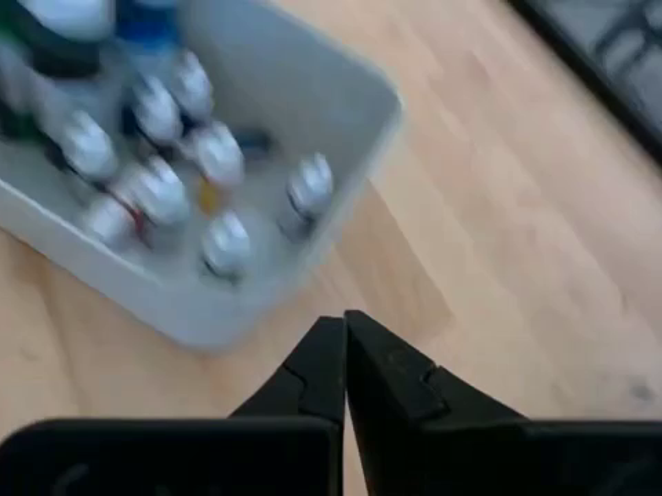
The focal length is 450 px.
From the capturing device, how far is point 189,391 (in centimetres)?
18.6

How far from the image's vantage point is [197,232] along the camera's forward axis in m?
0.21

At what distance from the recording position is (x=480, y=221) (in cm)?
31.2

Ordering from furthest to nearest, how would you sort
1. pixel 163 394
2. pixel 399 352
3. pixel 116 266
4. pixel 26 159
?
pixel 26 159
pixel 163 394
pixel 116 266
pixel 399 352

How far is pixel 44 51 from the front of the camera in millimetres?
165

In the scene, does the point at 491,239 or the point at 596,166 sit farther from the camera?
the point at 596,166

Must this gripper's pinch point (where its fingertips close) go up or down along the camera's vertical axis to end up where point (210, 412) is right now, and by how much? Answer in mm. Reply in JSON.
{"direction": "down", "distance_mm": 51}

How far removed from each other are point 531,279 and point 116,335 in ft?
0.83

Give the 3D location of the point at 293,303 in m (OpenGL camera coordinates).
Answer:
(-0.020, -0.028, -0.226)

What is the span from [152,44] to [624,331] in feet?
1.09

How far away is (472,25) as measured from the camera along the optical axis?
46.6 cm

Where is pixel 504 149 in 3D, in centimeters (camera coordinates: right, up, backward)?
(13.9, 7.9, -36.9)

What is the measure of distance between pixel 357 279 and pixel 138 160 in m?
0.13

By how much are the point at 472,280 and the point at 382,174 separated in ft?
0.29

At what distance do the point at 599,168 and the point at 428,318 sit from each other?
10.39 inches

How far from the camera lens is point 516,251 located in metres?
0.31

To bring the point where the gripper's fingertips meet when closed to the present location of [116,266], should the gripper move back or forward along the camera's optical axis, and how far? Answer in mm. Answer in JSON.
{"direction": "forward", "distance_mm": 43}

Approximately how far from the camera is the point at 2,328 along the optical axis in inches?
6.72

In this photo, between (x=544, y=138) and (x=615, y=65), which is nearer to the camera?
(x=544, y=138)

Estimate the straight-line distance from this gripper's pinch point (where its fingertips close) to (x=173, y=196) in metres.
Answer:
0.11

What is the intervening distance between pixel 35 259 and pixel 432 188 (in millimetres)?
240

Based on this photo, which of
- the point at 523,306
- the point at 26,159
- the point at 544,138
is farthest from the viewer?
the point at 544,138

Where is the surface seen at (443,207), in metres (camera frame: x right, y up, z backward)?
(0.075, 0.027, -0.306)

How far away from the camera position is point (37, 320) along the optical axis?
177mm

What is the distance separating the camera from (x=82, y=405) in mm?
168

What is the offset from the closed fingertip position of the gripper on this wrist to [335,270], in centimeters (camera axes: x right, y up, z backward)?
(-0.1, 0.7, -13.7)
